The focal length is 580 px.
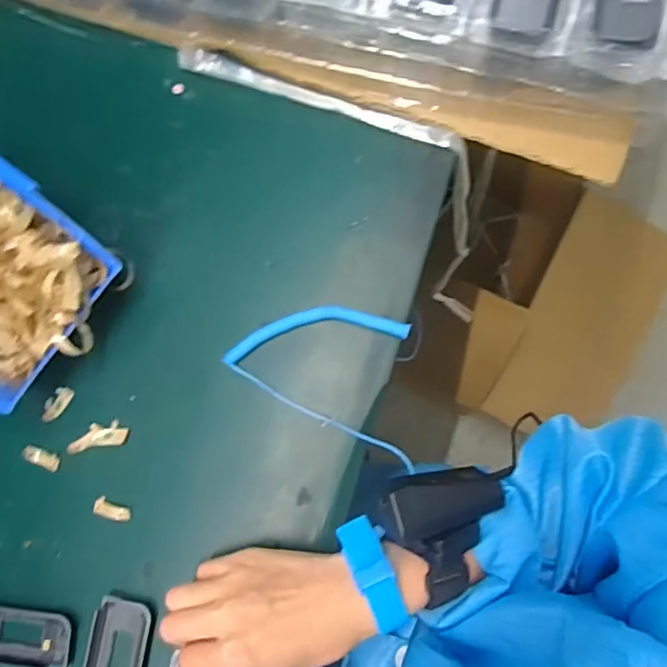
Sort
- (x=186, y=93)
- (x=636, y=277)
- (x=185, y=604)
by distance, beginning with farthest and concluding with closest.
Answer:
(x=636, y=277), (x=186, y=93), (x=185, y=604)

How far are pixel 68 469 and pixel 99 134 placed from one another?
0.23 m

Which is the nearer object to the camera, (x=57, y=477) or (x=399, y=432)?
(x=57, y=477)

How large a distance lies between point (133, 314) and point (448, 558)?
0.27 meters

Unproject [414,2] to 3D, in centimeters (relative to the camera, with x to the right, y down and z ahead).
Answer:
(4.9, -19.2, 37.0)

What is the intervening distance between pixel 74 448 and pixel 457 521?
10.35 inches

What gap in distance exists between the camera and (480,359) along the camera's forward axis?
849 millimetres

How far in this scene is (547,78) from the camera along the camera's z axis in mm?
371

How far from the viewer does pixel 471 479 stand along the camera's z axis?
325 mm

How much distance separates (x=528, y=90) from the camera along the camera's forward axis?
1.276 feet

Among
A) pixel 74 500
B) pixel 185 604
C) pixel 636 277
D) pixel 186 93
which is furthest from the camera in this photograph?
pixel 636 277

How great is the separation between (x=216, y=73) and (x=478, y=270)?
0.78 metres

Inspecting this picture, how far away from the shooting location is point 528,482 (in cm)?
33.4

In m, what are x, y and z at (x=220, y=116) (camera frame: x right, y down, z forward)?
(-0.077, -0.146, 0.426)

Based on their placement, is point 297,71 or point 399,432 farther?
point 399,432

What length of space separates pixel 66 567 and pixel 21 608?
0.143ft

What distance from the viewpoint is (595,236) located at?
0.91 metres

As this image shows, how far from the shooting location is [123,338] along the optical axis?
1.351ft

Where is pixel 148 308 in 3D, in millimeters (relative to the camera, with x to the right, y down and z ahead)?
(-129, -15, 416)

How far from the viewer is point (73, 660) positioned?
36.8 cm

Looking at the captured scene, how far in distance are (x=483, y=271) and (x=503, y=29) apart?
773mm

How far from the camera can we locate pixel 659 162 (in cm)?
115.6
